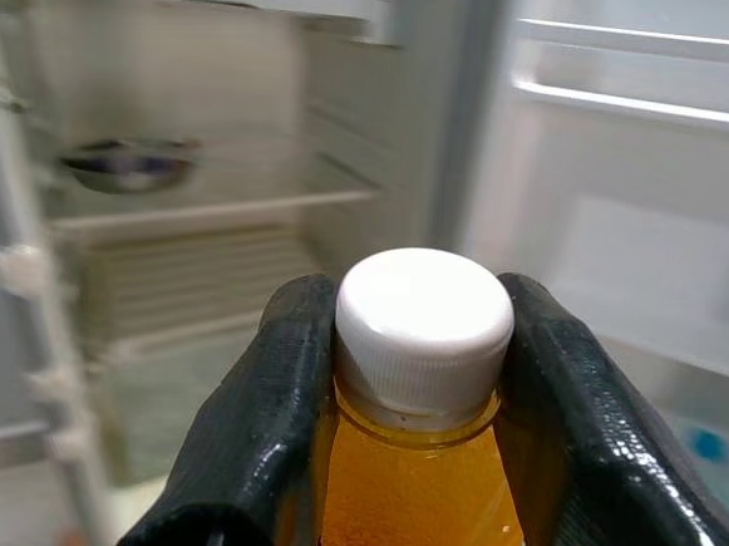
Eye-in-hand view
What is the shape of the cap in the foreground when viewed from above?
Round

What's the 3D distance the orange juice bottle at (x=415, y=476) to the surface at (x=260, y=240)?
87.0 cm

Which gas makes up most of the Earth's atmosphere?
Nitrogen makes up most of the Earth's atmosphere.

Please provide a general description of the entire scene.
A gripper with two black fingers holds a bottle of amber liquid with a white cap in front of an open refrigerator. The blurred interior behind it is mostly empty, with a metallic-looking bowl on a shelf at the left. The open door with its pale shelves is visible on the right.

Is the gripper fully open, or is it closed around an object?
Closed around an object

